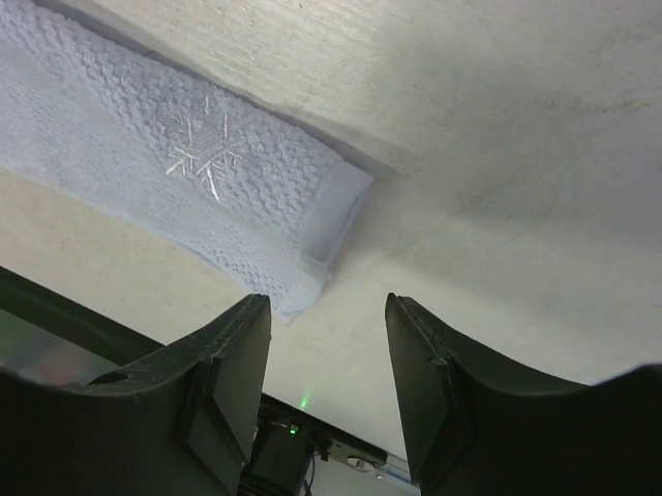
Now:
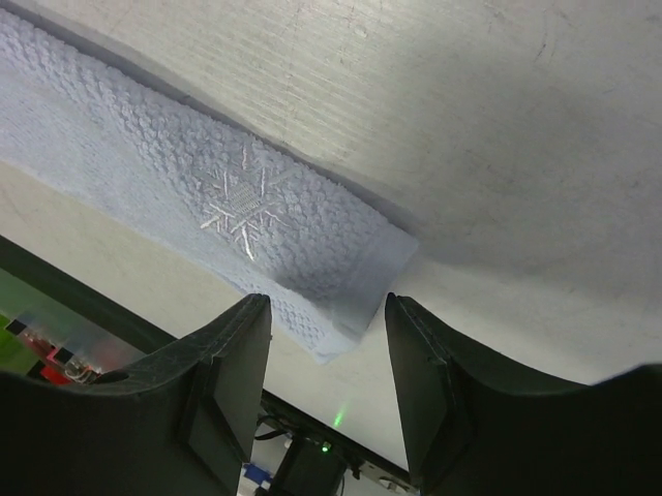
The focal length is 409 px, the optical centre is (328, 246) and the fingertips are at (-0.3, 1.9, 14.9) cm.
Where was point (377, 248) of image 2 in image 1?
[334, 180]
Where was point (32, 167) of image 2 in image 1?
out of view
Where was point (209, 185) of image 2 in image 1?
[174, 129]
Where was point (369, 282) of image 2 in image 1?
[328, 212]
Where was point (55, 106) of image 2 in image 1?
[8, 67]
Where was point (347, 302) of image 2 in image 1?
[308, 237]
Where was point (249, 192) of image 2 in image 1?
[213, 135]
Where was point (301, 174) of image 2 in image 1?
[262, 117]
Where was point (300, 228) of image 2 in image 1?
[263, 165]
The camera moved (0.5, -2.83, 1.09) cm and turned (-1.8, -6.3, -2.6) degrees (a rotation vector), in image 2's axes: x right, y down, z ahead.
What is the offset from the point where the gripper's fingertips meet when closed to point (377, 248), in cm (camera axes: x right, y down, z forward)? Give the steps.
Match in image 1: (334, 180)
Lens distortion: small
With the camera's turn undone = (334, 180) rotated by (1.8, 6.3, 2.6) degrees = (383, 168)
Disparity in y = 168 - 248 = -80 px
Pixels from centre = 168 - 246 = -78 px
Depth = (focal length * move down - pixels from centre * move ahead) / disparity = (409 * (-2.83) - (-78) * 1.09) / (-80) = (-1157.47 - (-85.02)) / (-80) = -1072.45 / (-80) = 13.4 cm
Right of the camera = (x - centre x) * depth / focal length = (377 - 328) * 13.4 / 409 = 1.6 cm
Down from the camera = (y - centre y) * depth / focal length = (248 - 246) * 13.4 / 409 = 0.1 cm
From the fingertips = (right, down, depth) - fingertips = (1.6, 0.1, 13.4) - (-0.3, 1.9, 14.9) = (1.9, -1.8, -1.5) cm
Would the fingertips close on that exact spot? no
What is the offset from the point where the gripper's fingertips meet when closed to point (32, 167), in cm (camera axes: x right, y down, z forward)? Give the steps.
Match in image 1: out of view, so can't triangulate
Estimated depth ≈ 24.5 cm
Right of the camera ≈ -18.0 cm
Down from the camera ≈ -4.8 cm
From the fingertips = (right, down, depth) - fingertips = (-18.0, -4.8, 24.5) - (-0.3, 1.9, 14.9) = (-17.7, -6.7, 9.6) cm
Would the fingertips close on that exact spot? no
